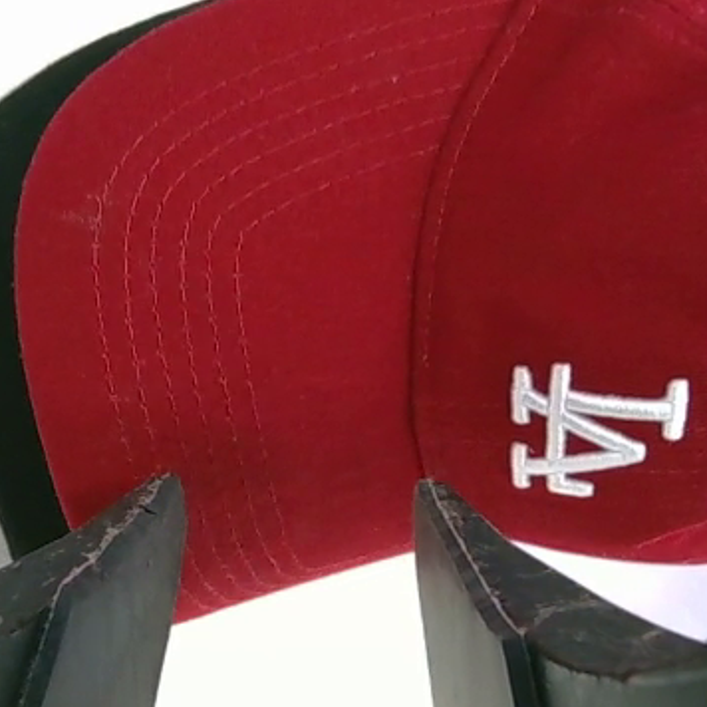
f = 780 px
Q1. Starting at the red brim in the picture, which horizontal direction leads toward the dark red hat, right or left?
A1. right

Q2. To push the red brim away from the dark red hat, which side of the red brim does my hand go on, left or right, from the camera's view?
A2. right

